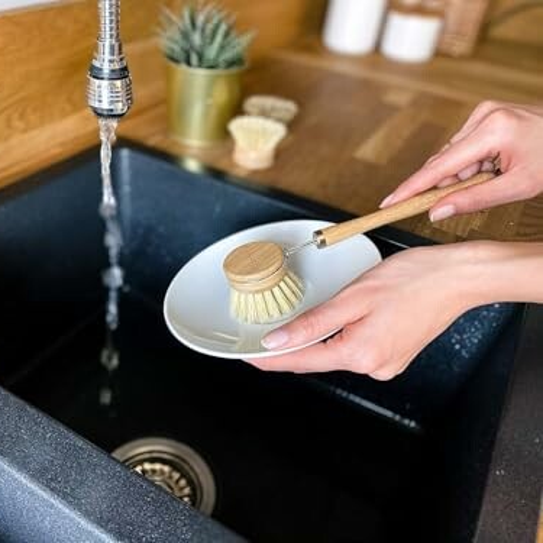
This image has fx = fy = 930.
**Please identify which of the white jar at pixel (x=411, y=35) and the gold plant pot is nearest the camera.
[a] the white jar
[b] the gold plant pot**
[b]

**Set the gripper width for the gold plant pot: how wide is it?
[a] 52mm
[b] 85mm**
[b]

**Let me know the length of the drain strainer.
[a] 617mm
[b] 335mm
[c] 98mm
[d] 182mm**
[c]

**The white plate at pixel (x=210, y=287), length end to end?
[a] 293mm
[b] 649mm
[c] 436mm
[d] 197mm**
[d]

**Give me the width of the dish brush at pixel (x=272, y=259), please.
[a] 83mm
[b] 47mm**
[b]

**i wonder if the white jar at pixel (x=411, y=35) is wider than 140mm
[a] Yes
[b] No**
[b]

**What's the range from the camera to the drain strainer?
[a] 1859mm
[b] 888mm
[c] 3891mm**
[b]

